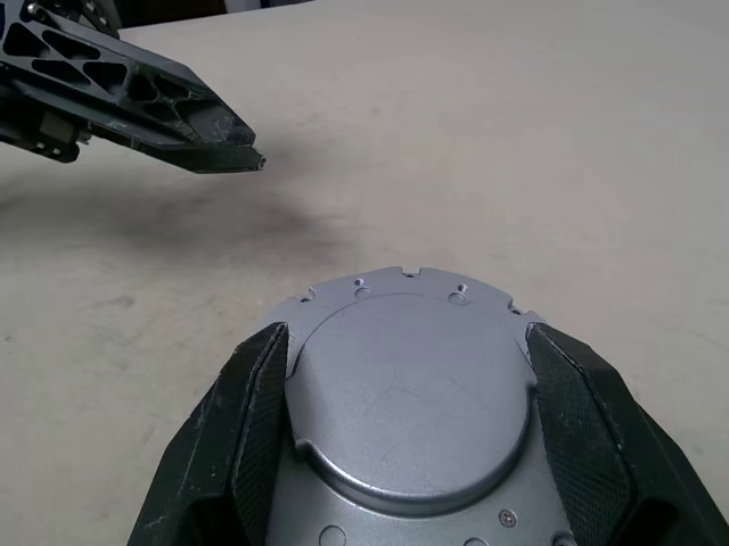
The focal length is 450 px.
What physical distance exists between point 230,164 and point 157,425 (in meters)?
0.10

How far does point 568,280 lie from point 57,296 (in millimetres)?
206

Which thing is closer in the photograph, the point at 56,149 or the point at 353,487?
the point at 353,487

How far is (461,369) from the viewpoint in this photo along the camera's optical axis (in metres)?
0.10

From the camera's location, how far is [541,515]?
0.08 m

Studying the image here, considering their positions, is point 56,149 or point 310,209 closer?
point 56,149

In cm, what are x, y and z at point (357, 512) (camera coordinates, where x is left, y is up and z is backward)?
(0.1, -4.3, -7.9)

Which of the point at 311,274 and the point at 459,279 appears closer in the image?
the point at 459,279

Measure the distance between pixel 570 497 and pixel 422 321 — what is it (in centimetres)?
4.7

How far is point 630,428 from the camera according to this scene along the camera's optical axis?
0.07 metres

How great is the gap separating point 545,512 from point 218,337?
0.390ft

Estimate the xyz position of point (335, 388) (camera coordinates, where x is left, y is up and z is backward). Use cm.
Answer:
(0.5, -2.5, -9.5)

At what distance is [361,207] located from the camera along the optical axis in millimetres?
218

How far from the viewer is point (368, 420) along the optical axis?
8.9cm

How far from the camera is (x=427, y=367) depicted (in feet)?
0.32

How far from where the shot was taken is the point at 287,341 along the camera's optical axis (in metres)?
0.10

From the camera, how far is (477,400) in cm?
9.2
